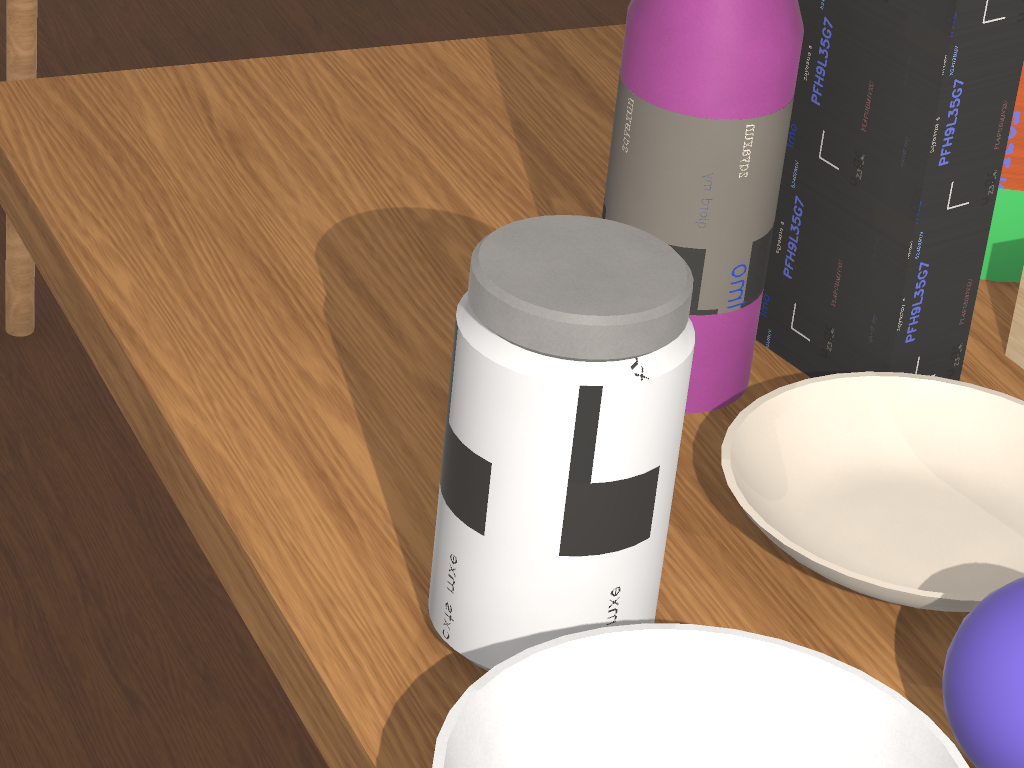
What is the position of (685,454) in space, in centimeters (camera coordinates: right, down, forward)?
(6.0, 2.4, 98.9)

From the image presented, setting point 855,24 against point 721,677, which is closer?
point 721,677

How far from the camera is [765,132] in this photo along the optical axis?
0.964 metres

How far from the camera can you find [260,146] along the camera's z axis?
116.3cm

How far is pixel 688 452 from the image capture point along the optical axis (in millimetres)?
990

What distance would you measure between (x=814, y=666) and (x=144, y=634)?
164.6cm

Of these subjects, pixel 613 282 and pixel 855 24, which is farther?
pixel 855 24

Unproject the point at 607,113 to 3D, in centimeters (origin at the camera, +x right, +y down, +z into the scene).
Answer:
(4.1, -11.5, 122.1)

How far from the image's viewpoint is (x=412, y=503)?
94.6 cm

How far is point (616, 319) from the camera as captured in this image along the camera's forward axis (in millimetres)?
802

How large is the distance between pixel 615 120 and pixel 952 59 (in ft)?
0.385

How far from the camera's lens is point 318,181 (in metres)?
1.141

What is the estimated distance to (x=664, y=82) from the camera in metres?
0.953

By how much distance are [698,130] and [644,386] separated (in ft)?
0.551

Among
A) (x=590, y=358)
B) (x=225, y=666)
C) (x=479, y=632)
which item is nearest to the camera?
(x=590, y=358)

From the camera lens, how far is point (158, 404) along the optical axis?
3.241 feet

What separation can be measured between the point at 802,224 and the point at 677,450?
0.201m

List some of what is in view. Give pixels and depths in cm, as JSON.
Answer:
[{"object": "jar", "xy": [560, 434], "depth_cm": 81.5}]
